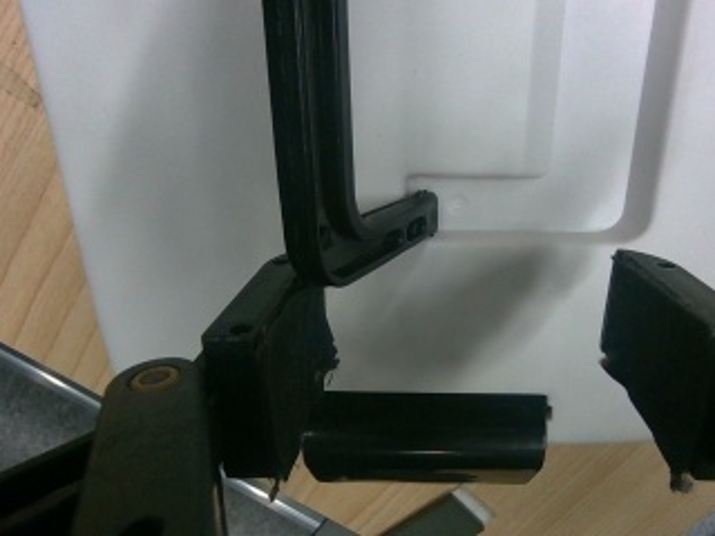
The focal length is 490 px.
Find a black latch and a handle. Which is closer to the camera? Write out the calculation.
Black latch: at (427, 436), depth ≈ 13.4 cm
Handle: at (316, 144), depth ≈ 6.8 cm
Depths: 6.8 < 13.4
Closer: handle
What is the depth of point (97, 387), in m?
0.168
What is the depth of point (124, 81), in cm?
11.0
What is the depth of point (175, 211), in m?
0.121
